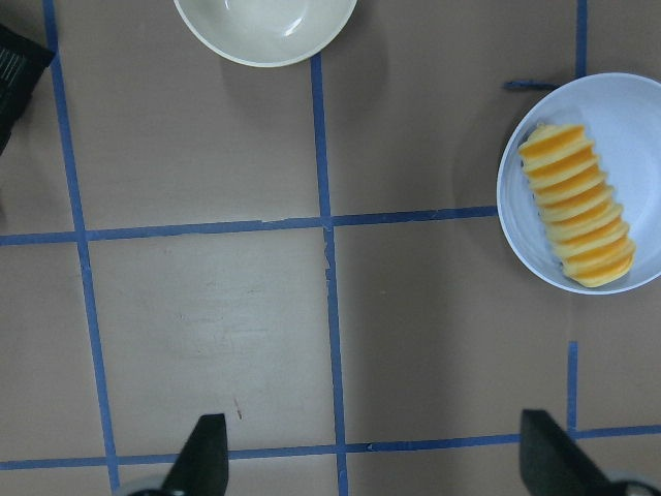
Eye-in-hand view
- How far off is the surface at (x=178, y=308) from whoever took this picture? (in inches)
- Estimated at 18.8 inches.
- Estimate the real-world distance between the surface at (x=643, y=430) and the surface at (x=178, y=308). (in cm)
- approx 49.9 centimeters
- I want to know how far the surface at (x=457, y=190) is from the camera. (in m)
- The surface at (x=457, y=190) sits about 0.461 meters away.
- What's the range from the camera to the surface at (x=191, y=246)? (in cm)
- 46.8 centimeters, roughly.
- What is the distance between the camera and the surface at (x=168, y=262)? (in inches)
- It's 18.5 inches away.
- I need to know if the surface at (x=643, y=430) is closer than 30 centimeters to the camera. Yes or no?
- No
